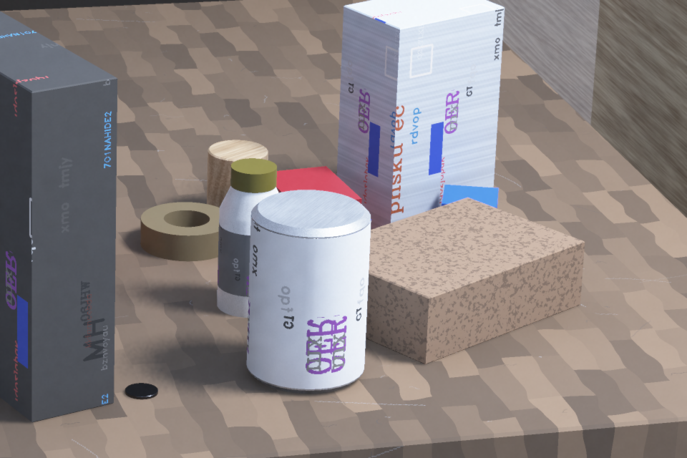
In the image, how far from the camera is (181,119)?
229.1cm

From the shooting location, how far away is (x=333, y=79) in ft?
7.86

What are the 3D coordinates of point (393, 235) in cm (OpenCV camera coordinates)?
(3.3, 0.4, 195.5)

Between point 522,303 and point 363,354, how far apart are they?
13.9 centimetres

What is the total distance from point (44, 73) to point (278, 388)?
0.25 meters

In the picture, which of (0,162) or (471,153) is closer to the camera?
(0,162)

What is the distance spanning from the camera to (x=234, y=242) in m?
1.92

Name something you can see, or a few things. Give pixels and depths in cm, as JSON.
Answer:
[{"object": "coin", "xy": [141, 391], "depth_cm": 181.8}]

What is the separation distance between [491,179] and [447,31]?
0.13 metres

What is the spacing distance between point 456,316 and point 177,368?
18.1 cm

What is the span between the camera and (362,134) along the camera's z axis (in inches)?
81.19

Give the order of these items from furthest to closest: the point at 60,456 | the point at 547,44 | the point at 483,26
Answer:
1. the point at 547,44
2. the point at 483,26
3. the point at 60,456

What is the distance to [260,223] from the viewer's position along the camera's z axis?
1.80m

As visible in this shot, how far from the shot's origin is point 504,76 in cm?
241.9

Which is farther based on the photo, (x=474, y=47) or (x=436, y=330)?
(x=474, y=47)

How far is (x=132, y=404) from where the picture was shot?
1804 mm

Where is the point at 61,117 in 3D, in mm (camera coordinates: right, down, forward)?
(-164, -65, 1714)

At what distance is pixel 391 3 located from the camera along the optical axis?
205.8 cm
